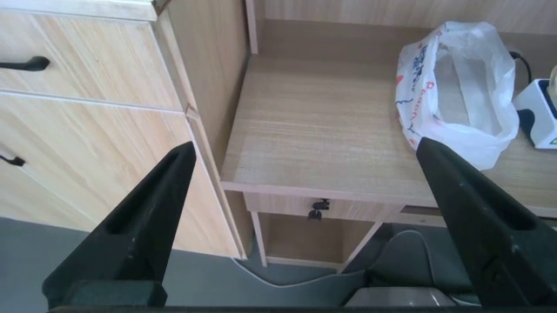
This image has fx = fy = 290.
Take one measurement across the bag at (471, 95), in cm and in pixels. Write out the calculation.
Real size ≈ 19.9 cm
Endpoints: (396, 95), (512, 95)
Size in the image = 512 − 396 = 116 px
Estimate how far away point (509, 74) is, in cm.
54.1
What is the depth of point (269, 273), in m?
1.082
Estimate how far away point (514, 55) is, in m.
0.646
